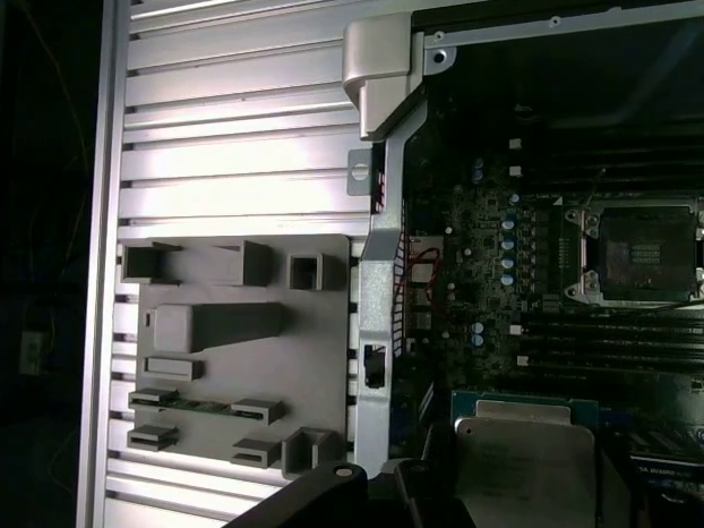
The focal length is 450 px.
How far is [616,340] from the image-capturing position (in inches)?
11.39

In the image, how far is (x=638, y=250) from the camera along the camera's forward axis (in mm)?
290

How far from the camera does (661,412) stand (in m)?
0.280

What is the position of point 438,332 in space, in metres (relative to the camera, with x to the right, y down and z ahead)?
(0.061, 0.049, 0.318)

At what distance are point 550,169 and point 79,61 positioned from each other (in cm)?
175.3

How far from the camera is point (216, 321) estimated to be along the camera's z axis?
0.276 meters

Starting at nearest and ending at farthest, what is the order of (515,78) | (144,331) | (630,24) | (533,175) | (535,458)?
(535,458) → (630,24) → (515,78) → (533,175) → (144,331)

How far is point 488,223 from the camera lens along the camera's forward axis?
0.318 m

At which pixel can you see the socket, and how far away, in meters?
[641,254], 0.289 meters

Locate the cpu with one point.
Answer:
(522,470)

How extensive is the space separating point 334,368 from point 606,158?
0.807 feet

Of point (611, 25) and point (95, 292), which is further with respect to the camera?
point (95, 292)

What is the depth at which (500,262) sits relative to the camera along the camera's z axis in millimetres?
313

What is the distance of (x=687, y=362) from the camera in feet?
0.911

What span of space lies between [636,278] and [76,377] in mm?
1626

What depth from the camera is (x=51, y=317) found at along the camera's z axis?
1.487 meters

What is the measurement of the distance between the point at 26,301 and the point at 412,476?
181.8 centimetres

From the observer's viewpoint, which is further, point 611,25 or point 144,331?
point 144,331

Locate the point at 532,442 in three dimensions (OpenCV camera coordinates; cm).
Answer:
(4.8, 4.8, 11.9)
